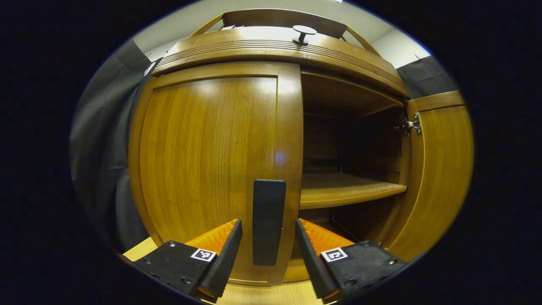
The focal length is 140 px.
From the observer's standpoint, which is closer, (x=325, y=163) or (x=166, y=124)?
(x=166, y=124)

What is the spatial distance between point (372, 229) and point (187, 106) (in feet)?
1.755

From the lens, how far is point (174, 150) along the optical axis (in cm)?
14.6

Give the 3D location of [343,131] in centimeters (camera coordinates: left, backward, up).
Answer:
(-29.1, -48.2, 10.2)

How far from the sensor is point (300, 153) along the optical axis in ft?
0.506

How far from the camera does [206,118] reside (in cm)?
15.0

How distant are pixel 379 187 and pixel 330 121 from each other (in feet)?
1.215

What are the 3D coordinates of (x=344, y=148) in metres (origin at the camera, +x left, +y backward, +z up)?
(-0.288, -0.473, 0.022)

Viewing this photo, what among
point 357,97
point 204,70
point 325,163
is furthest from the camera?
point 325,163

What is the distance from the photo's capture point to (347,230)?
1.245ft

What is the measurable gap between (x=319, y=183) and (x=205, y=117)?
0.907 ft

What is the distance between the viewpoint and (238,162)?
153 mm

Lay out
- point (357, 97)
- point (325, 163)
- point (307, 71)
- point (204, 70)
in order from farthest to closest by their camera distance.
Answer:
point (325, 163) → point (357, 97) → point (307, 71) → point (204, 70)

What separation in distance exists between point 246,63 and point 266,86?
0.184 ft

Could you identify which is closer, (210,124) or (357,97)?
(210,124)

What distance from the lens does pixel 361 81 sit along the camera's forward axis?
0.171 meters

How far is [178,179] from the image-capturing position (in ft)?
0.483

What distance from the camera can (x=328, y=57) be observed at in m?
0.149

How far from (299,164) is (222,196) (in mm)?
103

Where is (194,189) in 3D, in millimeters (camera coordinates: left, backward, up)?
(98, -149, -52)

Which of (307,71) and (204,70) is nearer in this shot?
(204,70)

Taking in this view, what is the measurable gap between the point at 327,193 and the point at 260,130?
0.160 m

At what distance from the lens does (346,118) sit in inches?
17.31
